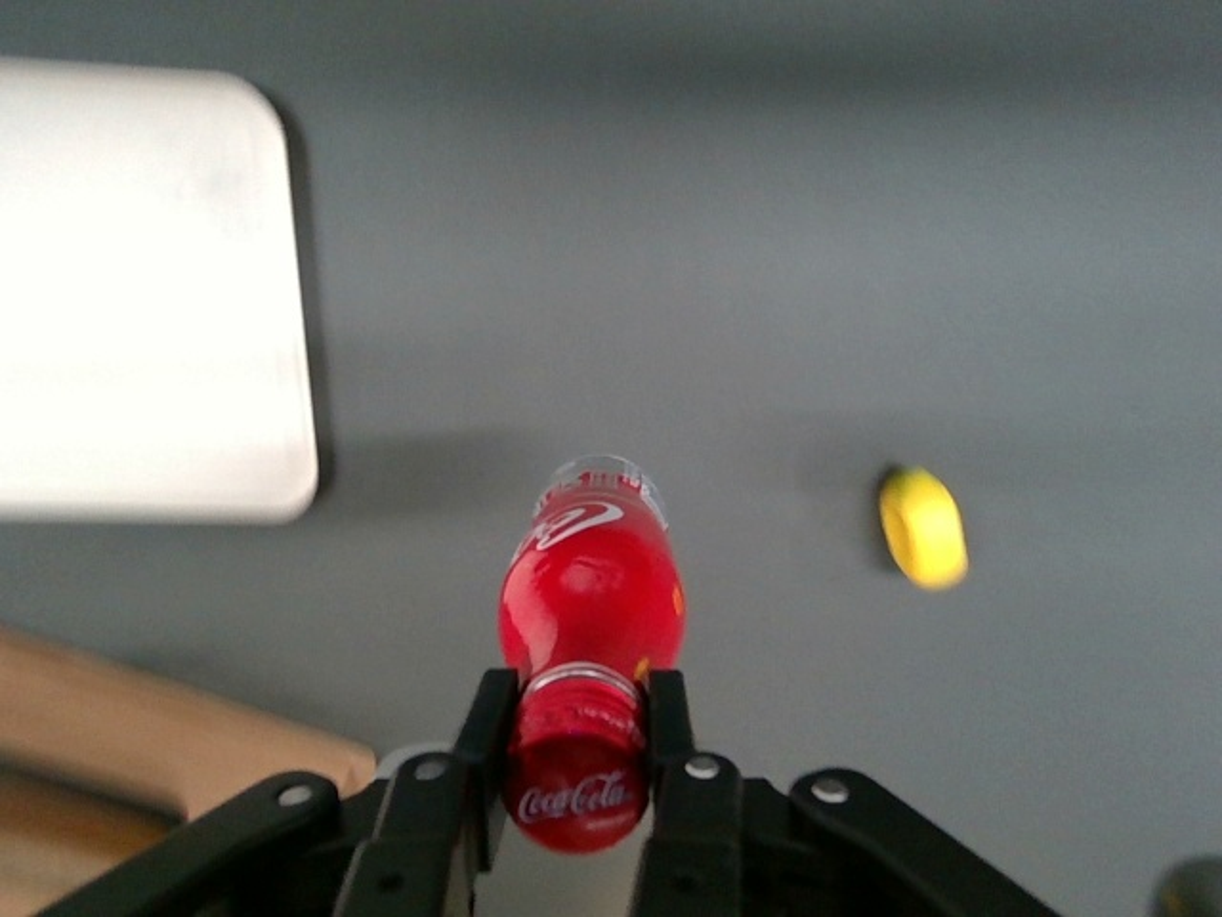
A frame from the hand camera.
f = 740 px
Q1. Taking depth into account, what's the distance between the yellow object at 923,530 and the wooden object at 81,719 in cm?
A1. 57.3 cm

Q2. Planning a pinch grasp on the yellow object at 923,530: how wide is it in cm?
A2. 4.9 cm

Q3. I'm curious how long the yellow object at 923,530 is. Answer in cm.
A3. 8.6 cm

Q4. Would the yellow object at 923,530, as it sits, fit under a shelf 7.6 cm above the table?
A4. yes

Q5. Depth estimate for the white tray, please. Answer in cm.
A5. 45.7 cm

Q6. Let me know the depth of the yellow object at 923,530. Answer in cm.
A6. 48.6 cm

